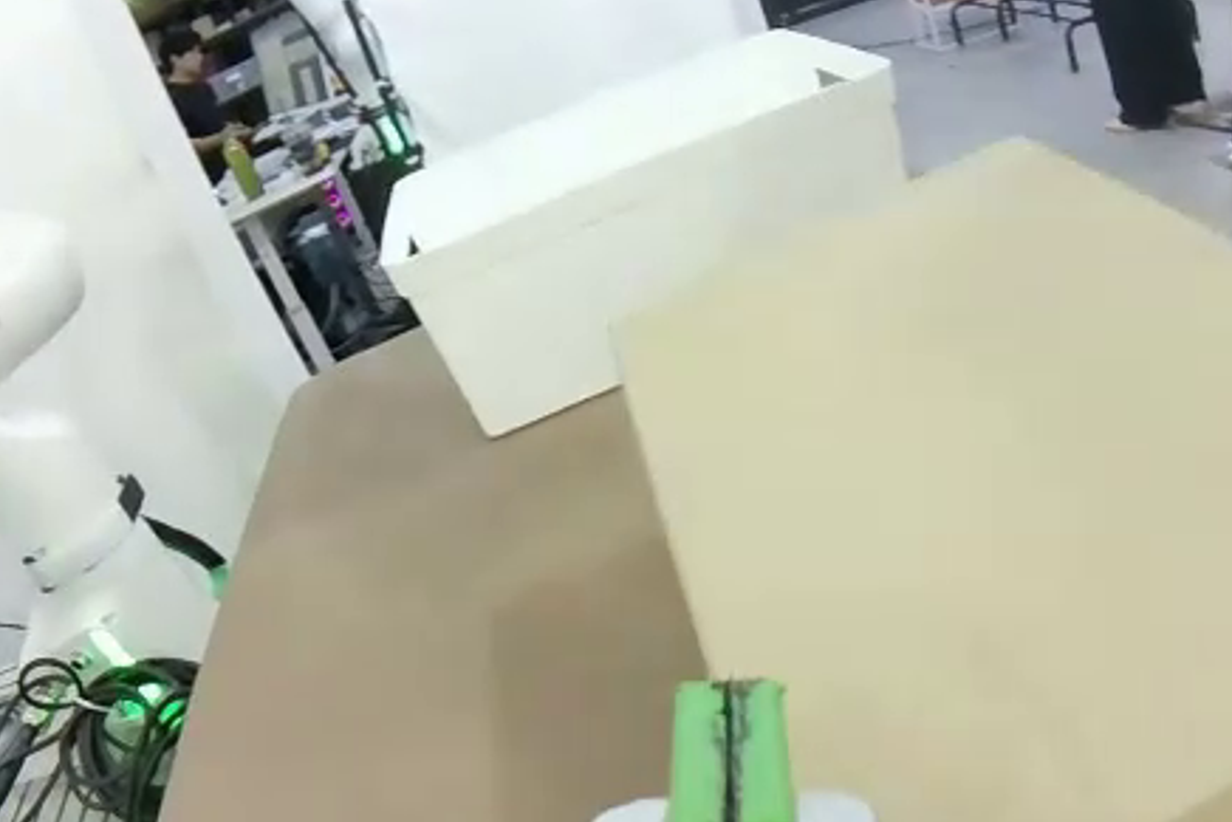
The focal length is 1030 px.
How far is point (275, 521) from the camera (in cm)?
71.1
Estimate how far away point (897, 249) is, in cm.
39.8
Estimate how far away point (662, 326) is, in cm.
42.6
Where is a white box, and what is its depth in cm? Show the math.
Position in the image: (529, 241)
Edges: (423, 319), (893, 118)
Size in pixels = √((893 − 423)² + (319 − 118)²) = 511 px
Real size ≈ 31.4 cm
Depth = focal length × real size ÷ size in pixels = 1030 × 31.4 ÷ 511 = 63.3 cm
